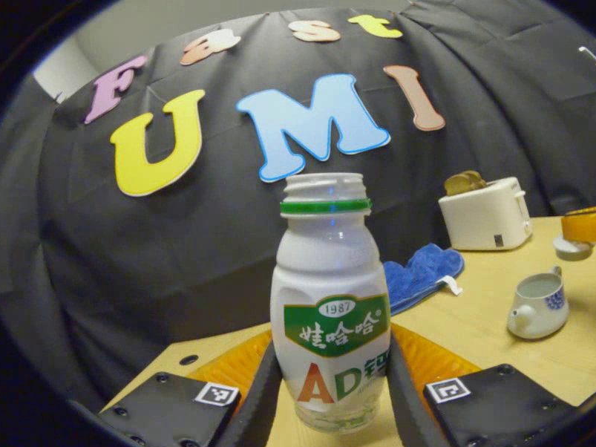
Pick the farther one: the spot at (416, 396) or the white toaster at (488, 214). The white toaster at (488, 214).
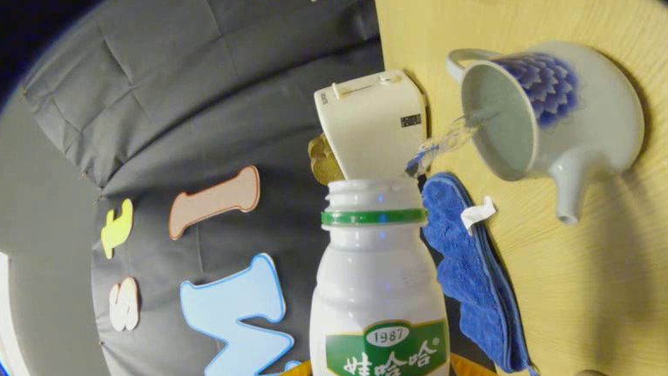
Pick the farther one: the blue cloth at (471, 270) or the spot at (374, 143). The spot at (374, 143).
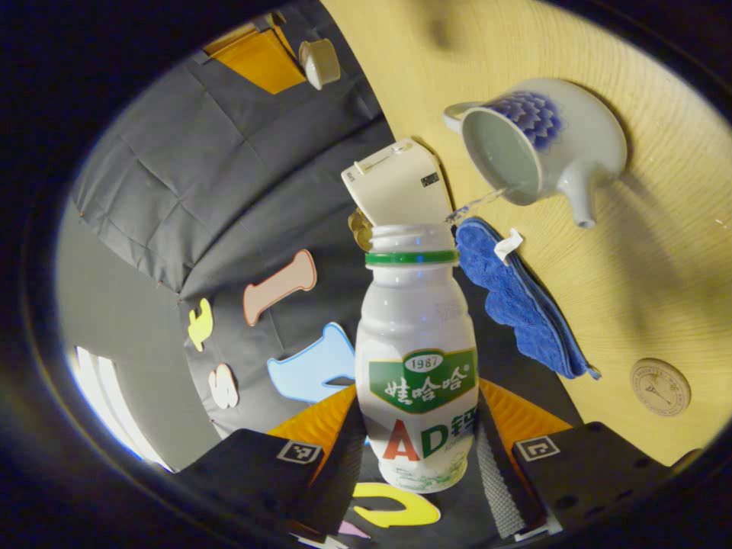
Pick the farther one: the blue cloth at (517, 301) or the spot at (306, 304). The spot at (306, 304).
